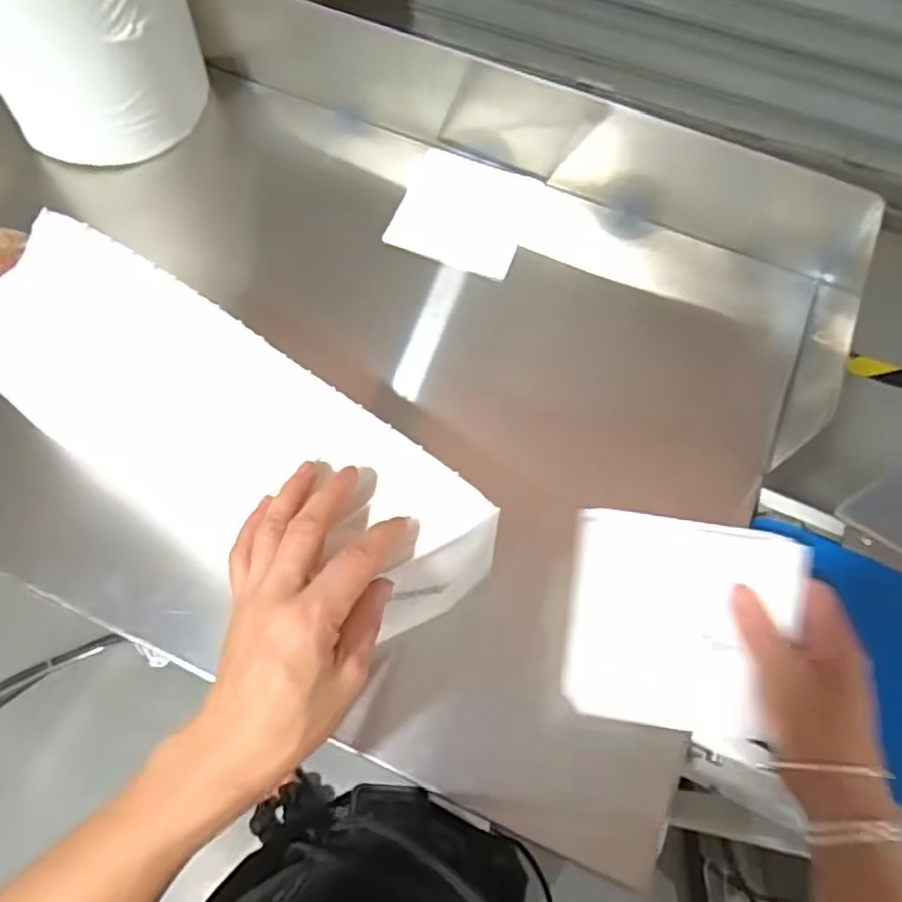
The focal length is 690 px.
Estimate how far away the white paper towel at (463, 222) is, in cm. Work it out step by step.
Endpoints: (404, 192), (522, 237)
True span ≈ 11.4 cm
Span in the image = √((522 - 404)² + (237 - 192)²) = 126 px
Distance from the camera = focal length × true span / span in the image = 690 × 11.4 / 126 = 62.4 cm
